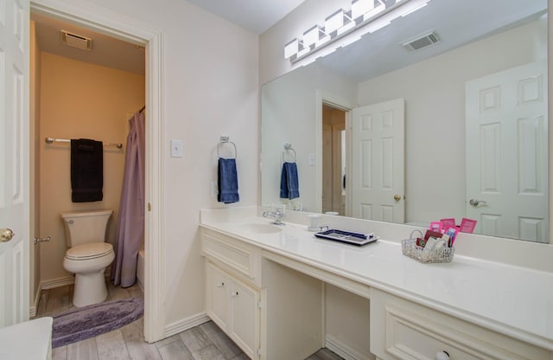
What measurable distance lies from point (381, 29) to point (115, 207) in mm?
3002

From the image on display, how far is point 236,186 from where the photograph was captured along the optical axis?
1961 millimetres

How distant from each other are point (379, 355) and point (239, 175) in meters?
1.53

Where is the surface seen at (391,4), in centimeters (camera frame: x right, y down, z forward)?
(60, -92, 134)

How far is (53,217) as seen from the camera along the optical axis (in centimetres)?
250

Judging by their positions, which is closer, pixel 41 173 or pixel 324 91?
pixel 324 91

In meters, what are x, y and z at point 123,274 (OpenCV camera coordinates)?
(-1.50, 0.93, 2.51)

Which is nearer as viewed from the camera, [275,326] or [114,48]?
[275,326]

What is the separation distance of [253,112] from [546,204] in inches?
72.5

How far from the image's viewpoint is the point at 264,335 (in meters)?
1.31

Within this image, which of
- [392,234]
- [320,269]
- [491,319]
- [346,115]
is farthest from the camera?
[346,115]

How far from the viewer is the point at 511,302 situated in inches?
27.0

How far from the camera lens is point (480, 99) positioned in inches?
42.9

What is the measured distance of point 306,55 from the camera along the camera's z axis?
1817mm

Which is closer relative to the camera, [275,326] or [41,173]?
[275,326]

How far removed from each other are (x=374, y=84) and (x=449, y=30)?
15.4 inches

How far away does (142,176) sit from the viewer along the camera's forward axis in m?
2.48

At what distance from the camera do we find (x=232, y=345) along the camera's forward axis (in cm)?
163

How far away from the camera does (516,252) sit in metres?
0.96

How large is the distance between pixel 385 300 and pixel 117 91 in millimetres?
3250

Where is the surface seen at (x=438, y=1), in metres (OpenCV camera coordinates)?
(0.75, -0.83, 1.18)

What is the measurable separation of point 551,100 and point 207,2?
1978 mm

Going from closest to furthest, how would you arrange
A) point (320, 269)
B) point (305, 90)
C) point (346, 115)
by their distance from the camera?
1. point (320, 269)
2. point (346, 115)
3. point (305, 90)
